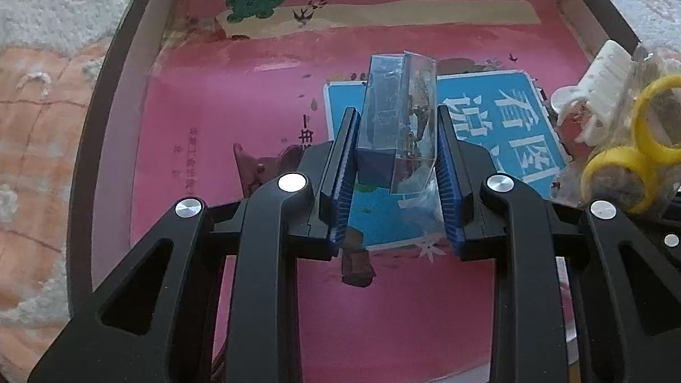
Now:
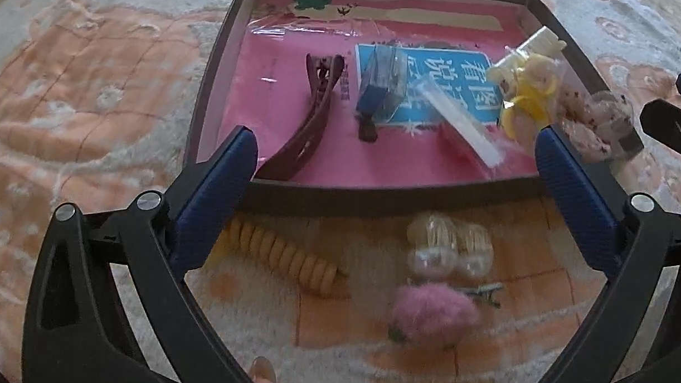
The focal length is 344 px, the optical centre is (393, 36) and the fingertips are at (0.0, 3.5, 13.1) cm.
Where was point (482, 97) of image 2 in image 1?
[530, 158]
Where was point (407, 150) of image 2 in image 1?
[423, 293]
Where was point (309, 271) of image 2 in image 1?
out of view
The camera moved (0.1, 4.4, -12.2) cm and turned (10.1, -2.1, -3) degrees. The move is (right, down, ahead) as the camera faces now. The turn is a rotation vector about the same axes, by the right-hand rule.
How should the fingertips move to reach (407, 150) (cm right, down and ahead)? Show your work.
In image 1: (423, 293)
Lens distortion: too large to triangulate
Estimated depth ~ 21.1 cm
Right of the camera ~ 0.9 cm
Down from the camera ~ 7.3 cm
Offset = (right, down, depth) - fingertips = (0.9, 7.3, 21.1) - (0.0, 3.5, 13.1) = (0.9, 3.8, 8.0) cm
If I closed now, would that point be between the fingertips? no
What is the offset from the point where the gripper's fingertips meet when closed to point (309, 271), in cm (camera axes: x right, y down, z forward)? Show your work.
In image 1: out of view, so can't triangulate
Estimated depth ~ 12.7 cm
Right of the camera ~ -3.8 cm
Down from the camera ~ 10.8 cm
Offset = (right, down, depth) - fingertips = (-3.8, 10.8, 12.7) - (0.0, 3.5, 13.1) = (-3.8, 7.3, -0.4) cm
If I closed now, would that point be between the fingertips? no
